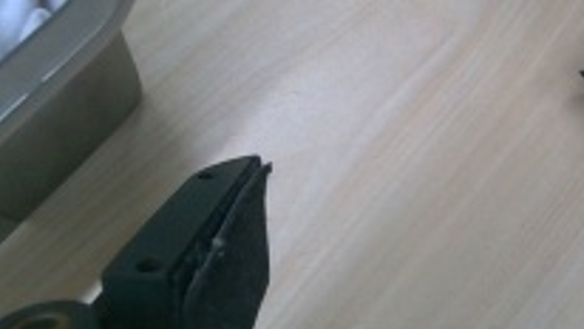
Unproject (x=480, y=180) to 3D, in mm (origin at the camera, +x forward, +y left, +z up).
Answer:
(210, -67, -6)

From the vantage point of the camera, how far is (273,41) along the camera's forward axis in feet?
0.718

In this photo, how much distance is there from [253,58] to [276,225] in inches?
2.30

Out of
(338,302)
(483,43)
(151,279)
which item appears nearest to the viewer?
(151,279)

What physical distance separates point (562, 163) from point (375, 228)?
0.245 feet

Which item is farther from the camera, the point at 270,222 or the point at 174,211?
the point at 270,222

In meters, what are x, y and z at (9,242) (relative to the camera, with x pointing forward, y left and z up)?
(0.200, 0.083, -0.023)

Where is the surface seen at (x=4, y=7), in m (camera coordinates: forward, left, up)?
(0.156, 0.066, 0.037)

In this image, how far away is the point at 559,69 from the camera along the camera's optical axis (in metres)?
0.222

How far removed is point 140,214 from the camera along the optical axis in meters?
0.204

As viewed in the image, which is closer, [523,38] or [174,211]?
[174,211]

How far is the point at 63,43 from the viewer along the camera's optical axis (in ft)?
0.430

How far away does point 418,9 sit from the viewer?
0.736 feet

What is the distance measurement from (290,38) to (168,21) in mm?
41

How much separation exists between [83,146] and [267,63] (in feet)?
0.211

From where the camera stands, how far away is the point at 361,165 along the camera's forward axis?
210mm

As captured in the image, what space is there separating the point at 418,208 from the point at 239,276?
0.420 ft

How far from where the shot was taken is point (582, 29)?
227 millimetres

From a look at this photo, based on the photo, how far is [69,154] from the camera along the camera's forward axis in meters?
0.192

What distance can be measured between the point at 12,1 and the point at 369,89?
11.1 cm

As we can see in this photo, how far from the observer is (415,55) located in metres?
0.220

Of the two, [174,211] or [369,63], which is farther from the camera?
[369,63]

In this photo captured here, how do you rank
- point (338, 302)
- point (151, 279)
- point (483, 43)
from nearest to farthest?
point (151, 279) → point (338, 302) → point (483, 43)
